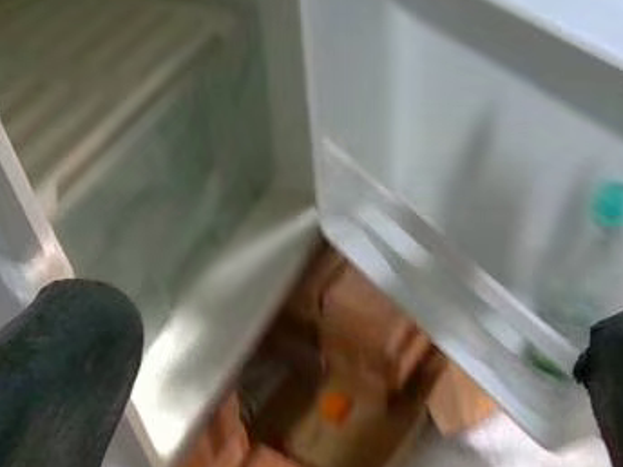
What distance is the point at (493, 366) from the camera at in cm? roughly 53.5 cm
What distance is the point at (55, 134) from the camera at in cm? roughly 58.1 cm
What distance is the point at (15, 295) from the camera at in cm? roughly 45.2 cm
